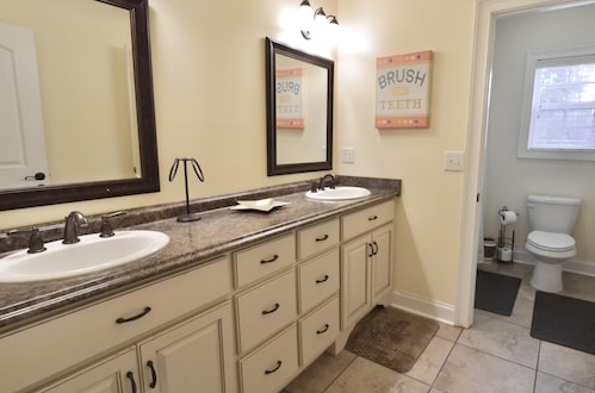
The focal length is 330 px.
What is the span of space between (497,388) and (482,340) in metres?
0.42

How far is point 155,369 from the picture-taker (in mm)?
1107

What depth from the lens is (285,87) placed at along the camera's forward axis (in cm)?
210

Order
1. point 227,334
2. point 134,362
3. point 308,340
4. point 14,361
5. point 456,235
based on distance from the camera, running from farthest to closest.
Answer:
point 456,235
point 308,340
point 227,334
point 134,362
point 14,361

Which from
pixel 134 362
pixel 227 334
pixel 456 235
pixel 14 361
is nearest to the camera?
pixel 14 361

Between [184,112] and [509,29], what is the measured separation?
3015 millimetres

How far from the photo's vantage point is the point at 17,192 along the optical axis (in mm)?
1228

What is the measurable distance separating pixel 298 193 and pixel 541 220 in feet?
7.46

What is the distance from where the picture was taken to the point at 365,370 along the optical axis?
1845 mm

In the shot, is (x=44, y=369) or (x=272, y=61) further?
(x=272, y=61)

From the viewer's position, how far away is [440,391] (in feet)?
5.44

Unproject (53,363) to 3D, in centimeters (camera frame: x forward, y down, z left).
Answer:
(90, 41, 60)

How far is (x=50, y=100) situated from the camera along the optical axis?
4.17 feet

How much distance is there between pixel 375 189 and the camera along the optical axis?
235cm

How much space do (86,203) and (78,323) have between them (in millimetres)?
609

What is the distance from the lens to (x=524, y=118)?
2.89 m

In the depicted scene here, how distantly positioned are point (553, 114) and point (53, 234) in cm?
361

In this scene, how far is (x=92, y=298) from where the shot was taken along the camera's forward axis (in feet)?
3.10

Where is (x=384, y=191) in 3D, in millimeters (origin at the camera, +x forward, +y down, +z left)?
(2286, -42, -623)

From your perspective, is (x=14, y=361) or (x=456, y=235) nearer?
(x=14, y=361)

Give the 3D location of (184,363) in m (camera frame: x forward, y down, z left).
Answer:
(1.17, 0.56, 0.37)

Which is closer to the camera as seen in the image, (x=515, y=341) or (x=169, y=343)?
(x=169, y=343)

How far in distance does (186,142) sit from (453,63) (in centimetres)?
165
